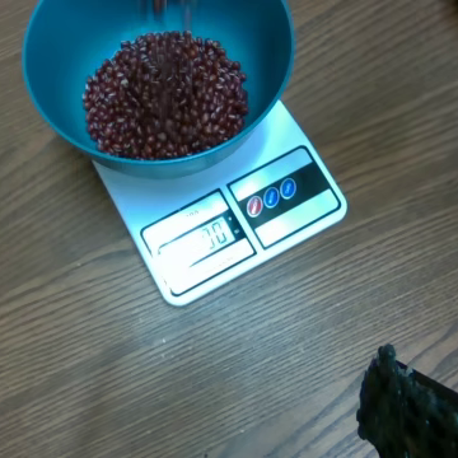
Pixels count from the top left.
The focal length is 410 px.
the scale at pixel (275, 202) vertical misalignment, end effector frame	down by 4 centimeters
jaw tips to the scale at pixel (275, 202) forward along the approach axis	21 centimeters
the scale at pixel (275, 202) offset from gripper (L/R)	right by 8 centimeters
